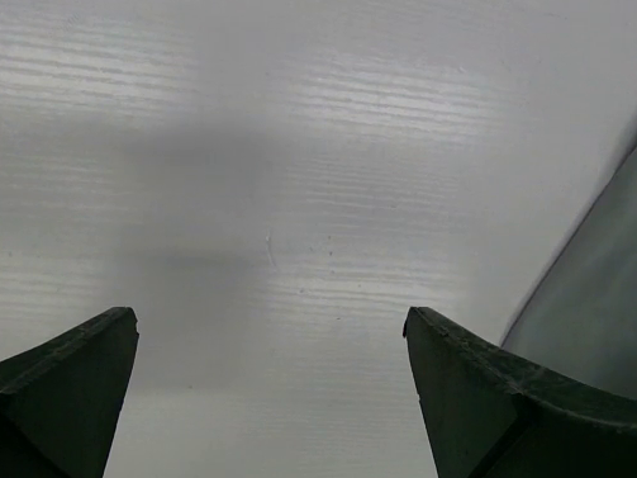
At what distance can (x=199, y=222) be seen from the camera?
0.226 meters

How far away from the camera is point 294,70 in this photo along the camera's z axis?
0.223 m

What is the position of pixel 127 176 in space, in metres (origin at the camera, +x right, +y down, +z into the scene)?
(-0.084, -0.027, 0.213)

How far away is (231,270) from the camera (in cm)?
23.5

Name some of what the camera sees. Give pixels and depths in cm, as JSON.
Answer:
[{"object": "bare white table", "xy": [262, 104], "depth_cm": 22.3}, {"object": "grey underwear", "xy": [628, 282], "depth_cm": 29.9}]

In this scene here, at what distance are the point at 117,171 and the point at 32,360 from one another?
0.131m

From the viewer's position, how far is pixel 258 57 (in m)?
0.218

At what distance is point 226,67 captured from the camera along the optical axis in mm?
215

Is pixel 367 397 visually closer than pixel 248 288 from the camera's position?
No

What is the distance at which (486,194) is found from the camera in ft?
0.866

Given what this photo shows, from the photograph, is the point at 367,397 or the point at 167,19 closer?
the point at 167,19

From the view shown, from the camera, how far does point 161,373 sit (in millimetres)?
236

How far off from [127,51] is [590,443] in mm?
209

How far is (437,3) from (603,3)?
0.294ft

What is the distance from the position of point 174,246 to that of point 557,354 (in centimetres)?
23.0

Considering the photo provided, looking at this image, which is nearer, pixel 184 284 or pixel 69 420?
pixel 69 420

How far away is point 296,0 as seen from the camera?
217 mm

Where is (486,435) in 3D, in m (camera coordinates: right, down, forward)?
(0.028, 0.033, 0.084)
